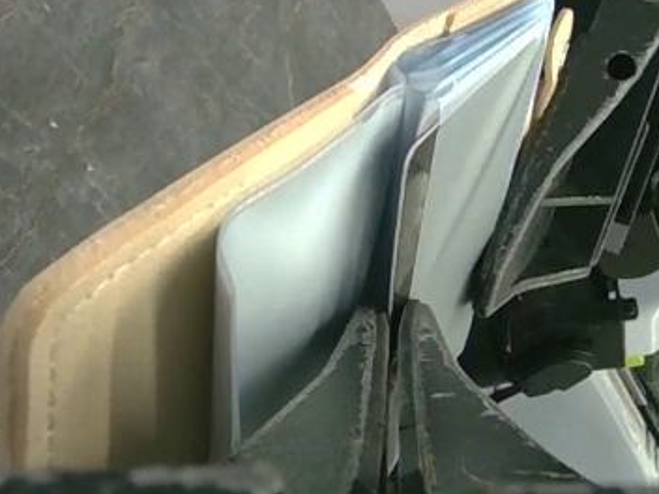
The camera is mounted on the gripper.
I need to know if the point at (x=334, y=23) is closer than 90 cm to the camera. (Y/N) Y
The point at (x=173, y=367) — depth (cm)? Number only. 10.7
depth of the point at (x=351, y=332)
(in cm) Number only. 12.5
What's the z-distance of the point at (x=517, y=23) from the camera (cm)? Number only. 15.2
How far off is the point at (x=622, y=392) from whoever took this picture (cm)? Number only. 94.5
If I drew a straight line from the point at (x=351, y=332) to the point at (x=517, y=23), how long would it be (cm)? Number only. 7.0
